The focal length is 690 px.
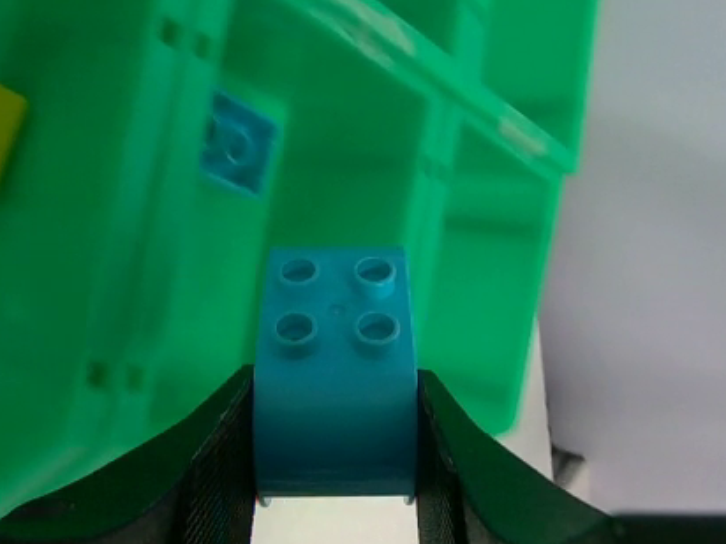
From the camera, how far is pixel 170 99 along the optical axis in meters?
0.176

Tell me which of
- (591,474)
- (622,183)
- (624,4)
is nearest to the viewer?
(624,4)

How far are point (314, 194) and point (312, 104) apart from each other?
3.8cm

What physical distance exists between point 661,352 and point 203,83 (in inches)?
18.74

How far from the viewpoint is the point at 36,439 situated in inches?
6.72

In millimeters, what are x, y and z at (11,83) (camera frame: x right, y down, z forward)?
(-106, -57, 209)

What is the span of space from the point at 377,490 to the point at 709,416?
50.8 centimetres

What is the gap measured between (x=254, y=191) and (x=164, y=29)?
0.116 m

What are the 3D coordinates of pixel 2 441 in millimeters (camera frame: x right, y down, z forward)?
(-95, 45, 180)

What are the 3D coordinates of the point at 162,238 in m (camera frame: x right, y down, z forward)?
(-0.051, -0.009, 0.178)

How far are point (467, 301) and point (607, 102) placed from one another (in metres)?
0.202

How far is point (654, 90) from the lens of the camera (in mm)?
457

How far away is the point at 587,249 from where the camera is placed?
54.5 cm

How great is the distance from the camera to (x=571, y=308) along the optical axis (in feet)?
1.909

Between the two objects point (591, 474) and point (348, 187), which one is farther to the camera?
point (591, 474)

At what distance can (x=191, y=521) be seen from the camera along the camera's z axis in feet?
0.257

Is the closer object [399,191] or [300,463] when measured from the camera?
[300,463]

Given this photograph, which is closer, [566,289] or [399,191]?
[399,191]

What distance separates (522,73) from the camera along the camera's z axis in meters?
0.378

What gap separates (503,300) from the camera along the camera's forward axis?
0.365 metres

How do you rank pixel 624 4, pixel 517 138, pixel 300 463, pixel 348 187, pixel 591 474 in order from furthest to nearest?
pixel 591 474 → pixel 624 4 → pixel 517 138 → pixel 348 187 → pixel 300 463

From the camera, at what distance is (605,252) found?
537 millimetres

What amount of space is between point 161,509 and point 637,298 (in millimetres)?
522
